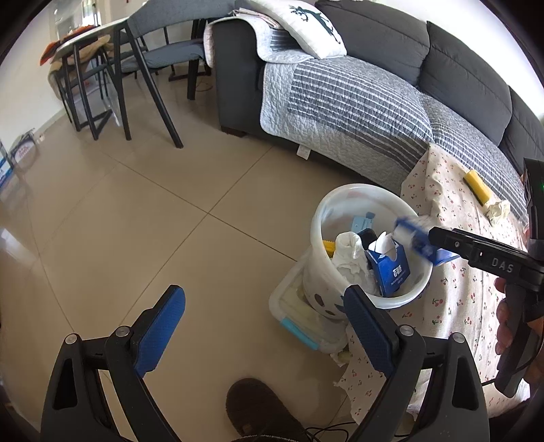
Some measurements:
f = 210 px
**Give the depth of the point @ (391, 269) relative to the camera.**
About 21.6cm from the camera.

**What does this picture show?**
It shows a living room with a tiled floor, where a white tub holding several items stands beside a cloth-covered surface and a dark sofa.

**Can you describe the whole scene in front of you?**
I'm looking down into a room with beige floor tiles, with my gripper's dark fingers along the bottom edge. On the right, a round white container holds white and blue items, next to a surface covered with a patterned cloth. A dark sofa with striped covers is behind it, and a table and chairs stand at the upper left.

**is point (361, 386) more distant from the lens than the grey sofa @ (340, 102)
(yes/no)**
no

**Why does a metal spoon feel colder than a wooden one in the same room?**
Metal conducts heat away from your hand faster than wood does.

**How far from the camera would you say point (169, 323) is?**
I'd say 8.4cm.

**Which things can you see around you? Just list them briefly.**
Sofa, pillow, white tub, patterned cloth, chairs, table, tiled floor

